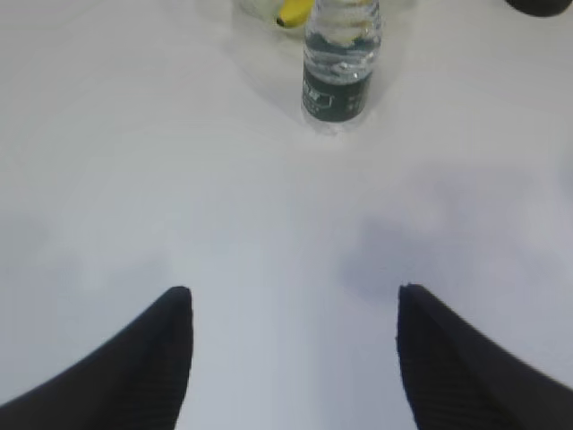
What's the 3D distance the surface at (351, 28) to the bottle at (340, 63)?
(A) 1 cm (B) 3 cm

(B) 3 cm

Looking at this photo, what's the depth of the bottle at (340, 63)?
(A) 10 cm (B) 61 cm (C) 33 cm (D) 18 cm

(C) 33 cm

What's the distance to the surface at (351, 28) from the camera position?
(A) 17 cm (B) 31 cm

(B) 31 cm

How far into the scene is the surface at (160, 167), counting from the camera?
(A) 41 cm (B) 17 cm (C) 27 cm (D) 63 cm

(A) 41 cm

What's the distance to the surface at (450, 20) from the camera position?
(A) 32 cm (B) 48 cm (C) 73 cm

(B) 48 cm

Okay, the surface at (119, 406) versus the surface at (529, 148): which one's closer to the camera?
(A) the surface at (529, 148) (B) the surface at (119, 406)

(B) the surface at (119, 406)

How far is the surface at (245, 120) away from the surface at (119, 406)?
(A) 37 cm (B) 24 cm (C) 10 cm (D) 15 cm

(A) 37 cm

